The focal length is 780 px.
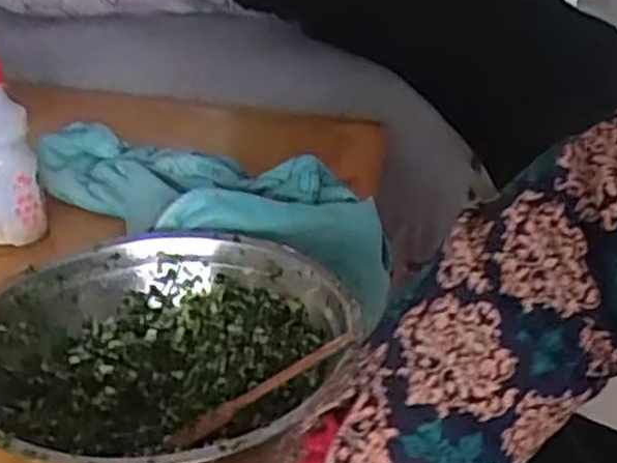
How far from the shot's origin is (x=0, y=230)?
726mm

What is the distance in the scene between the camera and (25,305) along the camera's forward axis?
0.570 metres

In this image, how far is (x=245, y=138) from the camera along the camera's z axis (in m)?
1.065

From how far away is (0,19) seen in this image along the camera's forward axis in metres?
1.132

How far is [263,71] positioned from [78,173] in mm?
481

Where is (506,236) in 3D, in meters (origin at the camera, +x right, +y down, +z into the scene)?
(0.077, 0.002, 0.294)

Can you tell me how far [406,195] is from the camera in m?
1.129

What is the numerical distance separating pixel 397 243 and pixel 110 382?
66.8cm

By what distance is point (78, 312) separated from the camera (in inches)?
23.53

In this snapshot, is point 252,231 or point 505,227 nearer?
point 505,227

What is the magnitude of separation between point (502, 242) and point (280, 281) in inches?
12.89

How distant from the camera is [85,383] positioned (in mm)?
542

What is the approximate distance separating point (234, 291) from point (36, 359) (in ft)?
0.461

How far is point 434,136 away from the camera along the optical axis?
3.937ft

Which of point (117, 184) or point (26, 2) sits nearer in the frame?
point (117, 184)

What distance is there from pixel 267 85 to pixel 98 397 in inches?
31.22

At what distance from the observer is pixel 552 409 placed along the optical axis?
0.992 feet

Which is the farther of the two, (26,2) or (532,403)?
(26,2)

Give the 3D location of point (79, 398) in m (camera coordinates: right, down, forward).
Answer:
(-0.142, 0.107, 0.525)

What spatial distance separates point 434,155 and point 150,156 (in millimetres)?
511

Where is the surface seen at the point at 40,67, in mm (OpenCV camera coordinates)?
(-357, -221, 1200)

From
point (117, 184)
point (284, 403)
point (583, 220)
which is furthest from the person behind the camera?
point (117, 184)

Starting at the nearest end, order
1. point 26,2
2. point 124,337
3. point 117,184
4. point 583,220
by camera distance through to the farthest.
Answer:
point 583,220 → point 124,337 → point 117,184 → point 26,2
